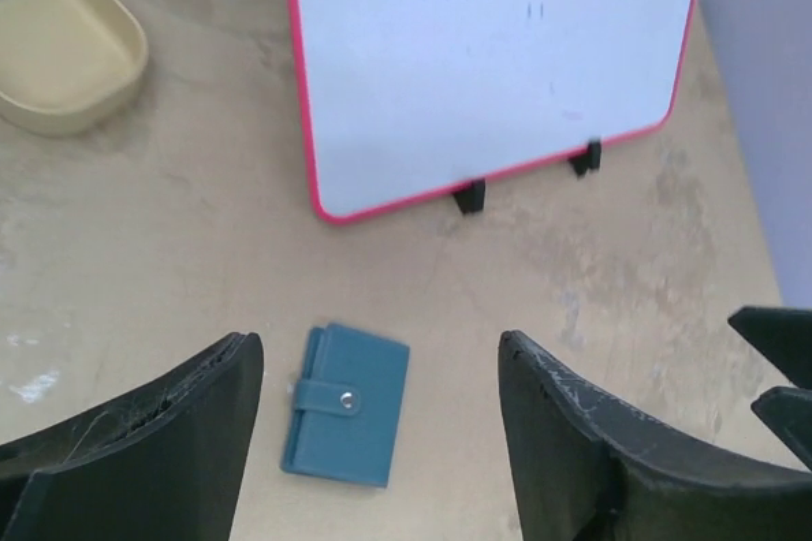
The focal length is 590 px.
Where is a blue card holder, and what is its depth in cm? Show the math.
Location: (350, 387)
Opposite edges: (334, 478), (359, 330)
Apparent size = sqrt((359 - 334)^2 + (478 - 330)^2) = 150 px
Actual size: about 10.4 cm
Depth = focal length * actual size / apparent size = 590 * 10.4 / 150 = 40.9 cm
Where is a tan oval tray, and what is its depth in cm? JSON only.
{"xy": [48, 48], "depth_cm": 40.4}
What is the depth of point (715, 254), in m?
0.682
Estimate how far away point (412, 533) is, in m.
0.434
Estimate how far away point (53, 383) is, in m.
0.357
